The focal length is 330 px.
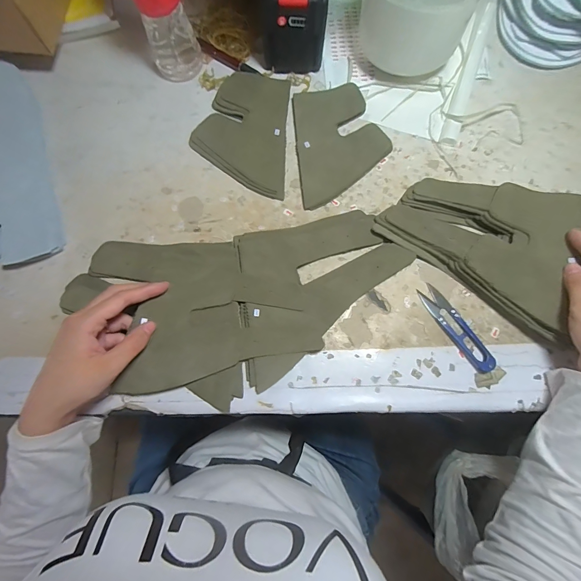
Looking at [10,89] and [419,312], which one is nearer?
[419,312]

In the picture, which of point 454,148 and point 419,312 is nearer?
point 419,312

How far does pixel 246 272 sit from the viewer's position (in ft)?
1.17

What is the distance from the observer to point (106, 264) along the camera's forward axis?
36.7 cm

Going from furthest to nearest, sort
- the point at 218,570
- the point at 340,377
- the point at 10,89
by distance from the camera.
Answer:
1. the point at 10,89
2. the point at 340,377
3. the point at 218,570

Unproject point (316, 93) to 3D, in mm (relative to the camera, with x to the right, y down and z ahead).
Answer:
(33, -250, 422)

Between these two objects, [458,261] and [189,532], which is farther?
[458,261]

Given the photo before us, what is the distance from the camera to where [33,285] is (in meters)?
0.37

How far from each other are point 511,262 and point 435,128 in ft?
0.63

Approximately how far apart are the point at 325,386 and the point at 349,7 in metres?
0.50

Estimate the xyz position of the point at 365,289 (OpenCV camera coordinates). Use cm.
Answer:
(8.1, -0.2, 35.9)

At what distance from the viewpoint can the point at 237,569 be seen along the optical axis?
194 millimetres

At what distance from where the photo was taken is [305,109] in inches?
16.35

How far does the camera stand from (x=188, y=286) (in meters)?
0.34

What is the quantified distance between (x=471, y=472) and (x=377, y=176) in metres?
0.36

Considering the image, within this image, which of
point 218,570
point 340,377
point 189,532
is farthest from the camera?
point 340,377

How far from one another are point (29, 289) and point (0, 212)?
9.5cm

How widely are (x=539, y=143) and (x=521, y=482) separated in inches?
14.78

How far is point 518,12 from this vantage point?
41.3cm

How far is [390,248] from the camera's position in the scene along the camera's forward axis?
0.36 m

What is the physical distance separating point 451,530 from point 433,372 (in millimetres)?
197

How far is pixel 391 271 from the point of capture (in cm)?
36.2

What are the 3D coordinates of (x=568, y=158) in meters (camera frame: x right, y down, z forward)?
(0.326, -0.154, 0.390)
